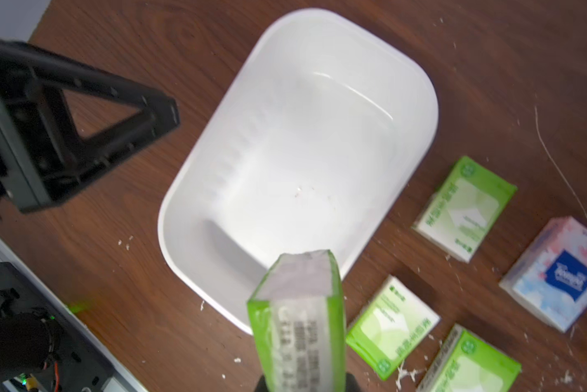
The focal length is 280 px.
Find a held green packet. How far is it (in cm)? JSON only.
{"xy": [293, 326], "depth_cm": 7.1}
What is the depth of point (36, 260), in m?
0.340
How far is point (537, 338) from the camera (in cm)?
25.4
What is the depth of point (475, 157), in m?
0.271
